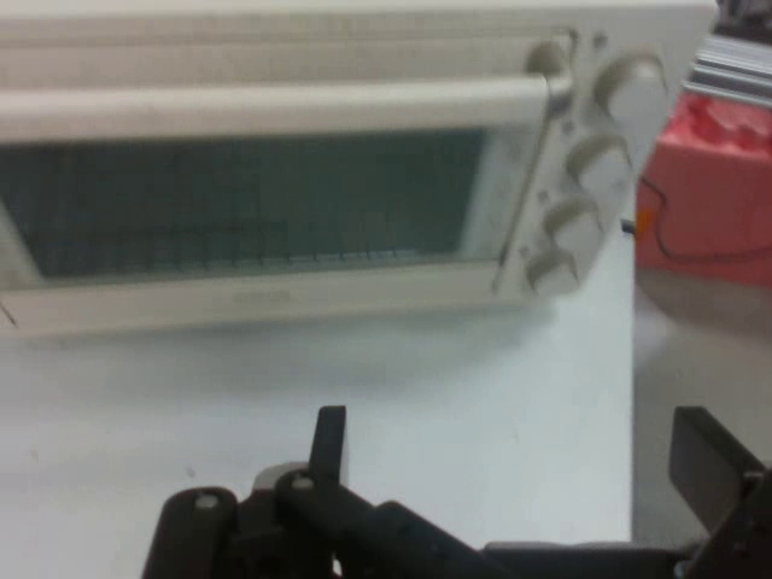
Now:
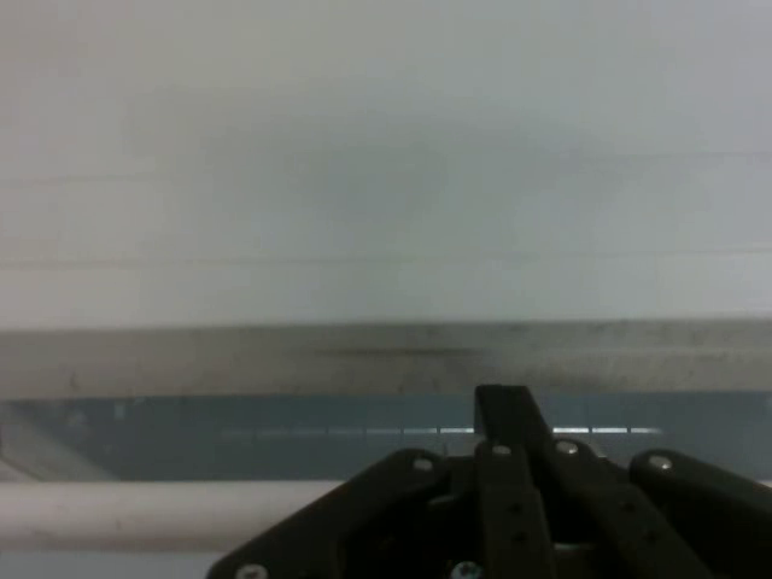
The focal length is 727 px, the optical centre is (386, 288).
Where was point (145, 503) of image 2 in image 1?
[58, 103]
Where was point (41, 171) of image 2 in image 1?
out of view
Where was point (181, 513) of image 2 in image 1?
[80, 108]
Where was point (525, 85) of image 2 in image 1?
out of view
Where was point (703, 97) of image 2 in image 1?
out of view
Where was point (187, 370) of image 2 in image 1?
[79, 66]
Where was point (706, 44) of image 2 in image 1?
out of view
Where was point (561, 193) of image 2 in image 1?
out of view
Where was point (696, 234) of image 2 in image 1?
out of view
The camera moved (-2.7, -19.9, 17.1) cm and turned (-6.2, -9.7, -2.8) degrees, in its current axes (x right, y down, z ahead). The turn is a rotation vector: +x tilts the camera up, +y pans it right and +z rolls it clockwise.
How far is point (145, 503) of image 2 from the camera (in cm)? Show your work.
In image 1: (58, 103)
Lens distortion: small
Corrected for the turn = (58, 103) rotated by (6.2, 9.7, 2.8) degrees = (199, 17)
Parallax in y = 17 - 503 = -486 px
Pixels from centre = 17 - 288 = -271 px
Depth = (focal length × move down - pixels from centre × move ahead) / parallax = (727 × (-19.9) - (-271) × 17.1) / (-486) = (-14467.3 - (-4634.1)) / (-486) = -9833.2 / (-486) = 20.2 cm
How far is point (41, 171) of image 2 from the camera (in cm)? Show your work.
In image 1: out of view, so can't triangulate
Depth ≈ 24.7 cm
